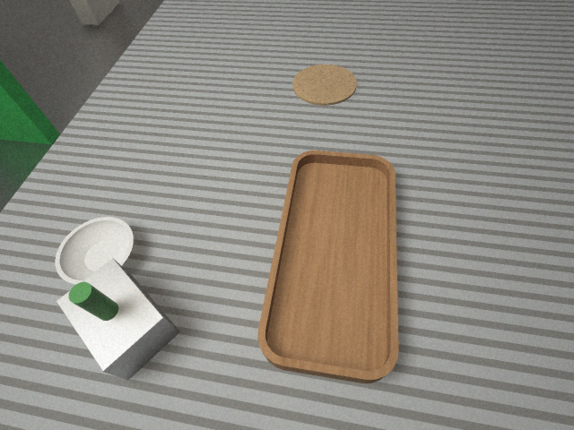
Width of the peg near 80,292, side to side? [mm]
18
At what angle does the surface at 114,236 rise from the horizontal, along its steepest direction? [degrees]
34
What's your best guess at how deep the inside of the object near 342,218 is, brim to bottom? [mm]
16
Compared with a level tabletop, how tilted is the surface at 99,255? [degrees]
0
